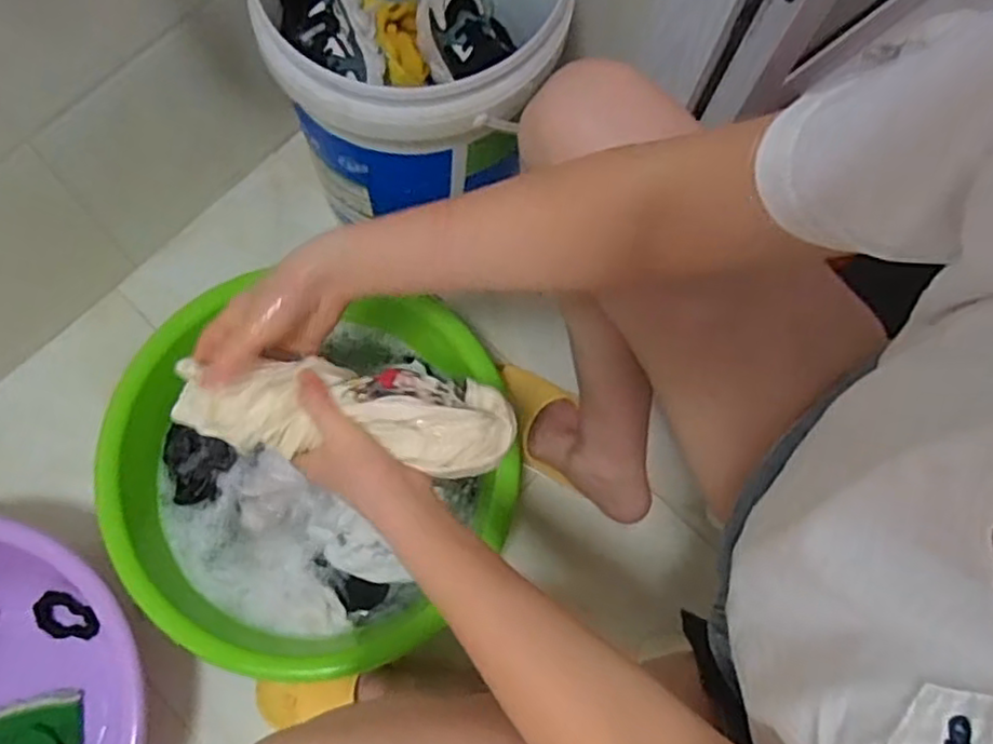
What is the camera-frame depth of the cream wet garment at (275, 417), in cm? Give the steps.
Opposite edges: (181, 388), (517, 432)
Real size across the view ≈ 24.7 cm
Apparent size = sqrt((517 - 181)^2 + (432 - 388)^2) = 339 px
Focal length ≈ 710 px
Depth = focal length * real size / apparent size = 710 * 24.7 / 339 = 51.7 cm
